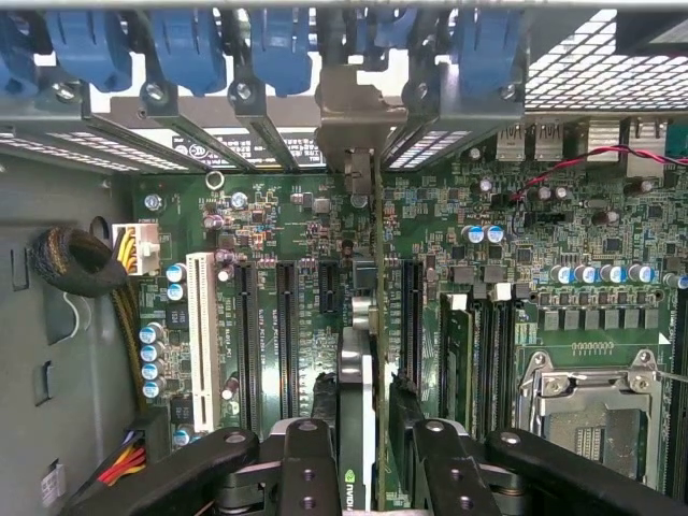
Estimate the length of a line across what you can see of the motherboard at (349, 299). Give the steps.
Real size ≈ 27.4 cm
Endpoints: (140, 280), (675, 329)
Size in the image = √((675 − 140)² + (329 − 280)²) = 537 px
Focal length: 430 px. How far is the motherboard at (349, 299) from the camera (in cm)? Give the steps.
Depth = focal length × real size ÷ size in the image = 430 × 27.4 ÷ 537 = 21.9 cm
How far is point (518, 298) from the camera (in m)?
0.20
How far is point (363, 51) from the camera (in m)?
0.10
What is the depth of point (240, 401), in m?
0.21
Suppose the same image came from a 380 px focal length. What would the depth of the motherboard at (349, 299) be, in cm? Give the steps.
Depth = focal length × real size ÷ size in the image = 380 × 27.4 ÷ 537 = 19.4 cm
